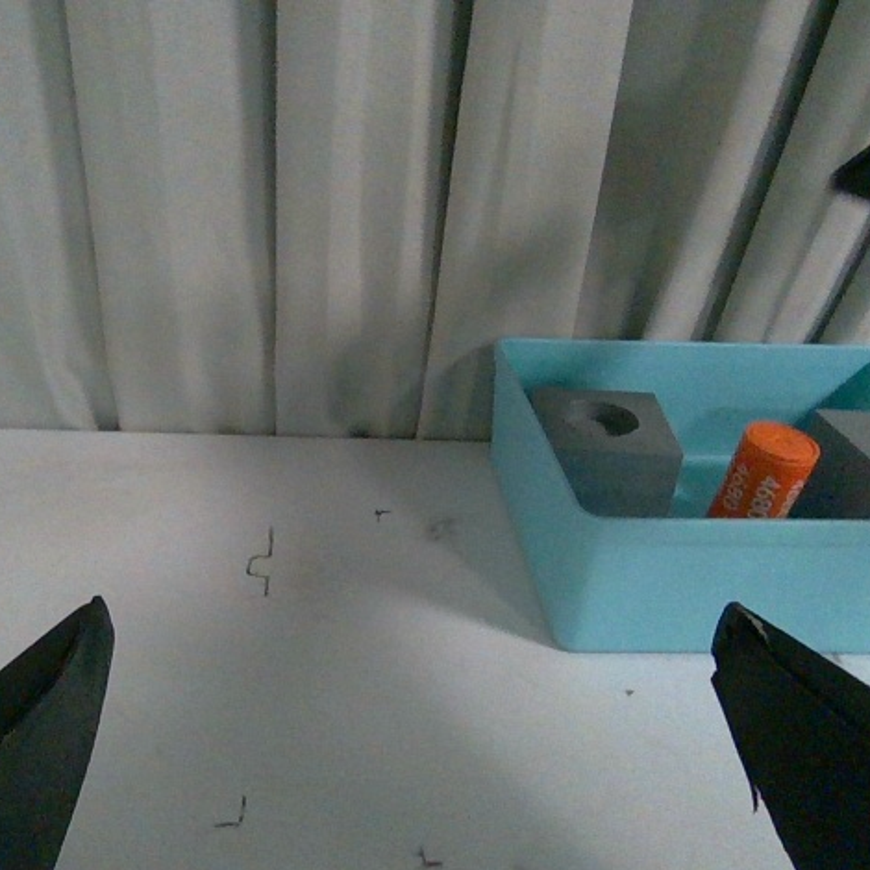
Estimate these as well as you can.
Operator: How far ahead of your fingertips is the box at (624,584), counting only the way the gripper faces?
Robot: ~230 millimetres.
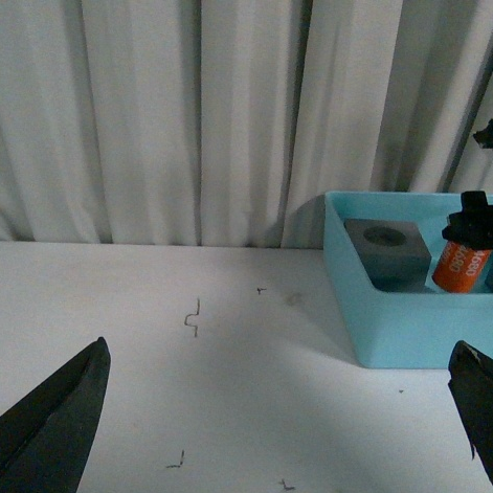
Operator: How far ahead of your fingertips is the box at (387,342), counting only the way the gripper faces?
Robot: ~233 millimetres.
